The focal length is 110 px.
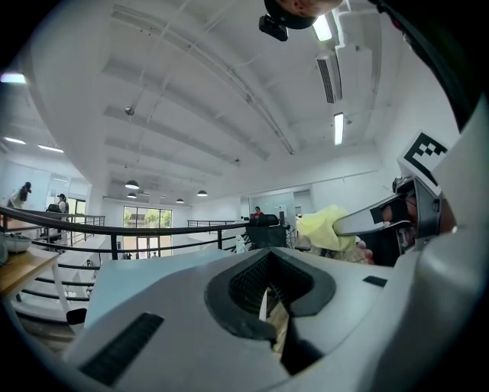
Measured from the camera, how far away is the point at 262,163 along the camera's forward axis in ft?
16.894

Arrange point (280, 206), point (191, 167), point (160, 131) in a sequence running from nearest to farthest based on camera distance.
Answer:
point (160, 131), point (191, 167), point (280, 206)

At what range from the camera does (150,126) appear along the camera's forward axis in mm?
2719

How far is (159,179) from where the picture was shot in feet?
18.903

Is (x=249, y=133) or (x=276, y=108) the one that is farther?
(x=249, y=133)

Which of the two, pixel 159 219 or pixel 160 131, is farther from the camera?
pixel 159 219

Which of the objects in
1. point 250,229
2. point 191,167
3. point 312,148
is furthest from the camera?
point 191,167

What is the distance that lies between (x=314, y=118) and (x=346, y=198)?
8.436 feet

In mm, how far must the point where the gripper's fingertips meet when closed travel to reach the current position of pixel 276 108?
3195

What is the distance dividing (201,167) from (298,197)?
5.387 metres

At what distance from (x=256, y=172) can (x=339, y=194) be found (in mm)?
3506

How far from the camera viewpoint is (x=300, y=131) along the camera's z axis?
10.335 feet

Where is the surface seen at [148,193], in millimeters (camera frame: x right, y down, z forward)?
(-5689, 55, 5790)

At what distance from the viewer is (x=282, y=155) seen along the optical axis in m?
4.510

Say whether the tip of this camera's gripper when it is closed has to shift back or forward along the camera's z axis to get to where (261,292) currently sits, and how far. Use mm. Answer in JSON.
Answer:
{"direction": "back", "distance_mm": 36}

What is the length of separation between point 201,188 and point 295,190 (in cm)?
566.6

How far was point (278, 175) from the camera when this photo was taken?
4.532 m

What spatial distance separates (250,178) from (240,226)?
357.6 centimetres

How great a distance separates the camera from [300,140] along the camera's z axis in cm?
359.3

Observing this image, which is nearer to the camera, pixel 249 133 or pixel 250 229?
pixel 250 229

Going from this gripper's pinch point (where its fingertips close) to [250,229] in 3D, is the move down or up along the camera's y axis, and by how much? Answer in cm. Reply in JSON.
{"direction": "down", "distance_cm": 69.1}

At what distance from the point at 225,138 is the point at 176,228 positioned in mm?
3547

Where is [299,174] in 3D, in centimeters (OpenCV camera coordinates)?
(211.9, -67.9, 397.5)

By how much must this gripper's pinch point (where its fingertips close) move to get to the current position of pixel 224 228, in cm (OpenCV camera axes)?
(-30.9, 54.3, 176.3)

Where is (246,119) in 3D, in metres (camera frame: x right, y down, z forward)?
(0.126, -2.104, 2.999)

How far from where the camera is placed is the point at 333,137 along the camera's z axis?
3086mm

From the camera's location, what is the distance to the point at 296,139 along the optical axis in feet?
11.657
